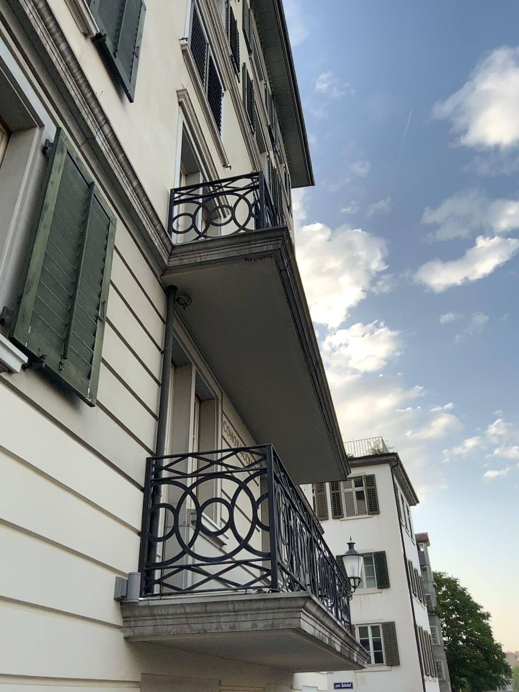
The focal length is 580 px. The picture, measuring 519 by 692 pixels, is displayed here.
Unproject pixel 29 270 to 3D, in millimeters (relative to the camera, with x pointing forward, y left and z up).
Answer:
(2717, 1086, 348)

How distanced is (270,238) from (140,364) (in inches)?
55.4

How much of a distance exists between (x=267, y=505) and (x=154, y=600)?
0.83 m

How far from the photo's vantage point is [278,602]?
3135 mm

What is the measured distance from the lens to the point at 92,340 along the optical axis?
10.4 feet

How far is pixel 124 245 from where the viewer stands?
156 inches

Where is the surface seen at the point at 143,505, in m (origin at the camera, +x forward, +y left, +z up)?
(3.71, 0.75, -1.04)

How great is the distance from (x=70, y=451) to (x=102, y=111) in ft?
7.32

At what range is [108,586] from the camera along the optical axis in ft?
10.2

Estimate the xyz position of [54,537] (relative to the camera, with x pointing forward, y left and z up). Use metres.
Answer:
(2.66, 0.95, -0.89)

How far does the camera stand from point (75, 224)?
10.4 ft

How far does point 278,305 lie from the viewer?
4.99 metres

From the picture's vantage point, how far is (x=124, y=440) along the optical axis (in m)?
3.61

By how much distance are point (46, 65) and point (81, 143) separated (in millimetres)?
437

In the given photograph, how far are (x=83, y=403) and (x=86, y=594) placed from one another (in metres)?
0.96

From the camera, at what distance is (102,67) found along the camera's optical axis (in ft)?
14.2

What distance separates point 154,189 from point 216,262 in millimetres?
969

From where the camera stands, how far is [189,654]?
4.08m
